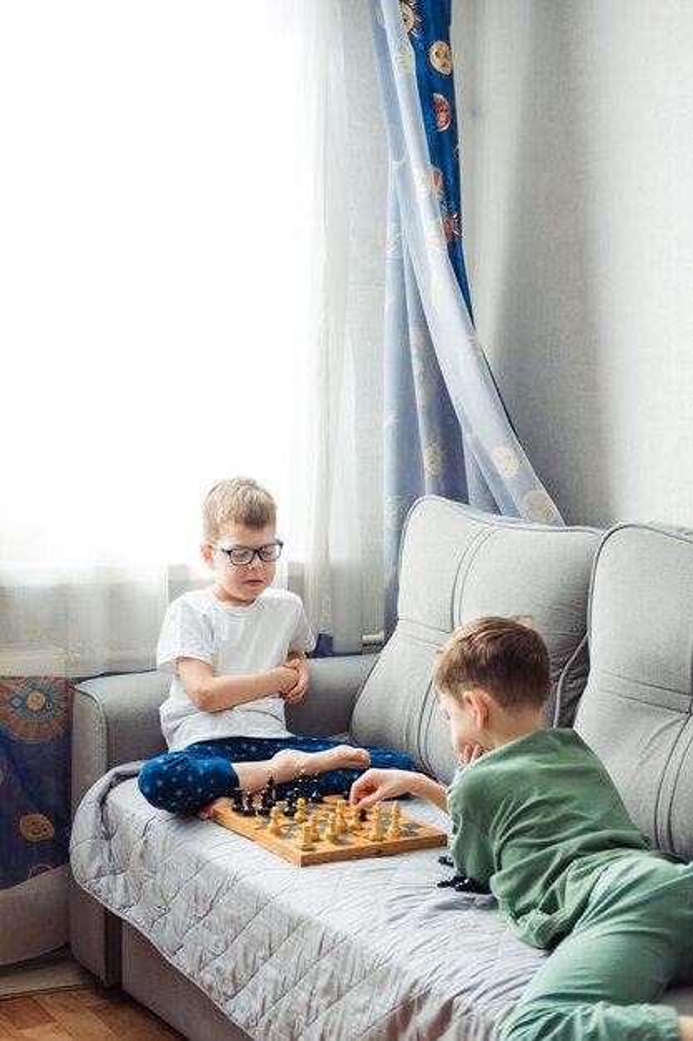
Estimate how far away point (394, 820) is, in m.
2.375
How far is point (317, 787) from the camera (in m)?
2.578
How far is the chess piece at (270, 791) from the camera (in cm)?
257.2
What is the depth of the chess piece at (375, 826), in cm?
235.4
